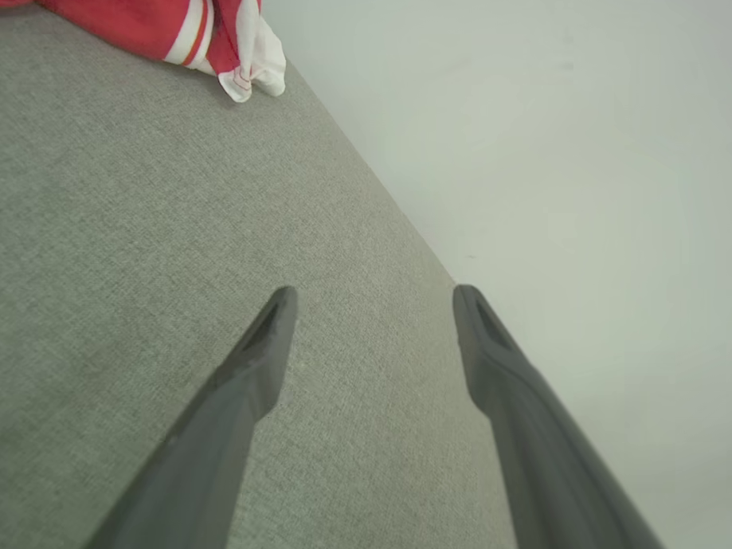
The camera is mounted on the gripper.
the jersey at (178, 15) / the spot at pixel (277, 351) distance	22.6 cm.
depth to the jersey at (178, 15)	21.9 cm.
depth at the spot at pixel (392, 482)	23.1 cm.
